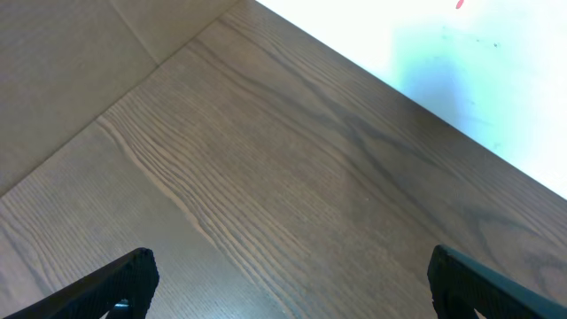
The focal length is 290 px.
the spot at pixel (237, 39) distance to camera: 513 millimetres.
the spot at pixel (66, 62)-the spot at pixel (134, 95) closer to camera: The spot at pixel (66, 62).
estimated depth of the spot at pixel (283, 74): 479 millimetres.
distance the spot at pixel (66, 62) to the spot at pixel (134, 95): 106 millimetres.
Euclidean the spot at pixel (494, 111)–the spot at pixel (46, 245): 629 millimetres.
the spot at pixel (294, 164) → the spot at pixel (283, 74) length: 160 millimetres.
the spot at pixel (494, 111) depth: 362 millimetres.
